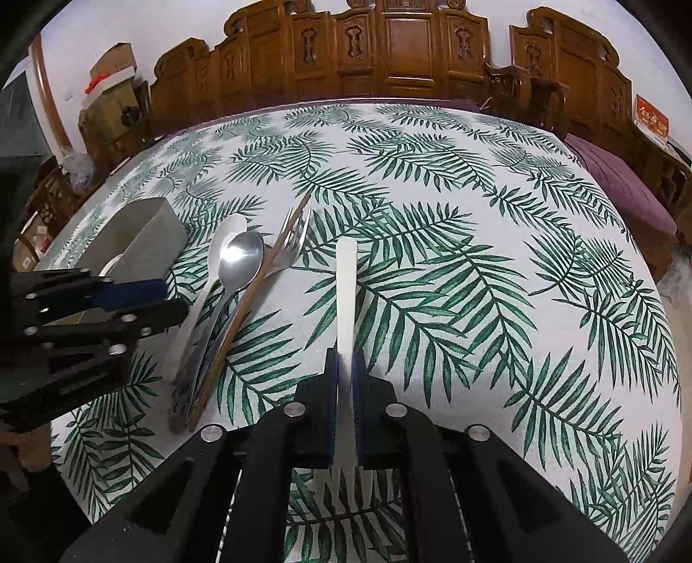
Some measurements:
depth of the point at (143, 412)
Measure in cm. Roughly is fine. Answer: 14
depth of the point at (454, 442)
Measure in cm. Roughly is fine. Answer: 7
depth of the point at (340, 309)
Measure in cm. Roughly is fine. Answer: 14
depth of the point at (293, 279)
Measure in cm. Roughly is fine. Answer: 20
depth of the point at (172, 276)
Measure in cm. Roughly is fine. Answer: 22
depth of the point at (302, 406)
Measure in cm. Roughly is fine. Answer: 8
